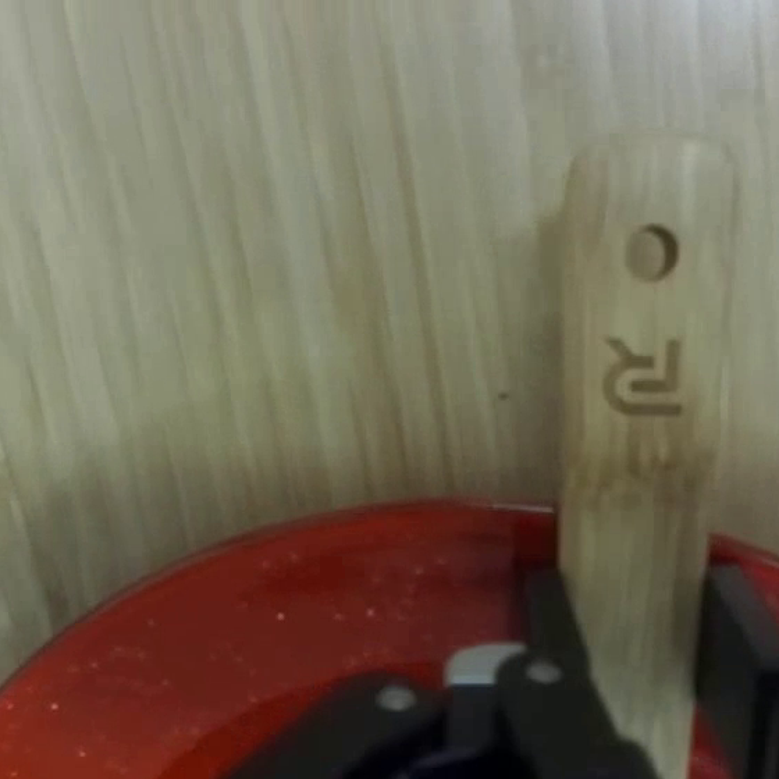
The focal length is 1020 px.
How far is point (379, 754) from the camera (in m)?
0.109
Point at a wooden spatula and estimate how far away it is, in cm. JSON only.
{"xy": [635, 516], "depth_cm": 15.6}
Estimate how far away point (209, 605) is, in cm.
18.0
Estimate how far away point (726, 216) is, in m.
0.143
